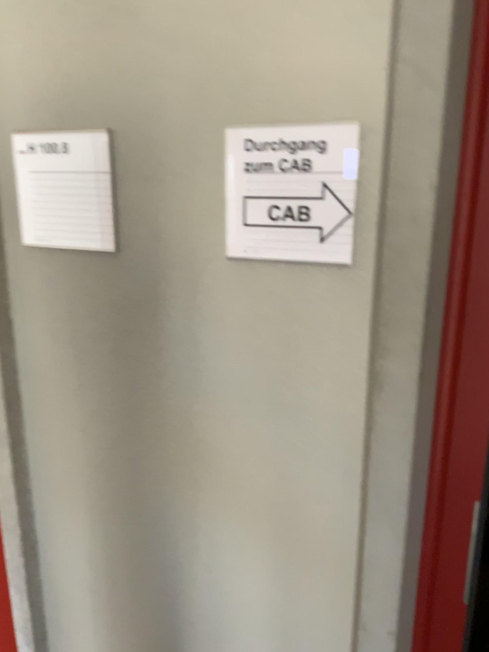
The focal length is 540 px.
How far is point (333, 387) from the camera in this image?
90 cm

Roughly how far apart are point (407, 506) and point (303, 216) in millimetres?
507

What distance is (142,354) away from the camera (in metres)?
1.03

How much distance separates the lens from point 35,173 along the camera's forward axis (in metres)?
1.02

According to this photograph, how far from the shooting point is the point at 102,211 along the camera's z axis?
980mm

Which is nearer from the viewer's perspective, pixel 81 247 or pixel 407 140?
pixel 407 140

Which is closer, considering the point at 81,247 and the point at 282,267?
the point at 282,267

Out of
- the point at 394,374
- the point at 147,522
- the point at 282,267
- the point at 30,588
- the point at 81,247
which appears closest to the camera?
the point at 394,374

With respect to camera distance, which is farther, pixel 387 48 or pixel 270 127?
pixel 270 127

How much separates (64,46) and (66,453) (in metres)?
0.80

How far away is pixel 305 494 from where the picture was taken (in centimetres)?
97

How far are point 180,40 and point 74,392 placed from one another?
695 mm

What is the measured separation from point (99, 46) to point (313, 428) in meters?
0.75

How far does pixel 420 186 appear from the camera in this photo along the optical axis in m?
0.75

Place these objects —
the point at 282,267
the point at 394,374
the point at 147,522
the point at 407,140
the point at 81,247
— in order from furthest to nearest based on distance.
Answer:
the point at 147,522 → the point at 81,247 → the point at 282,267 → the point at 394,374 → the point at 407,140

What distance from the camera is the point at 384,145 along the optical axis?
771mm

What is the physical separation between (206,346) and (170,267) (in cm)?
16

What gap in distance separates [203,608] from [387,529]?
0.47 m

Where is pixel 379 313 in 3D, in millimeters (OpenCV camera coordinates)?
(207, -8, 816)

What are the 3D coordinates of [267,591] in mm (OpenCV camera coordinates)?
(47, 533, 1052)

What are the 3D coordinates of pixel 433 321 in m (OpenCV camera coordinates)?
(0.29, 0.00, 0.83)

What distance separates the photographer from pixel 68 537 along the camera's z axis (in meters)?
1.22

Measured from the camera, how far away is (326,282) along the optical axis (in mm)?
869
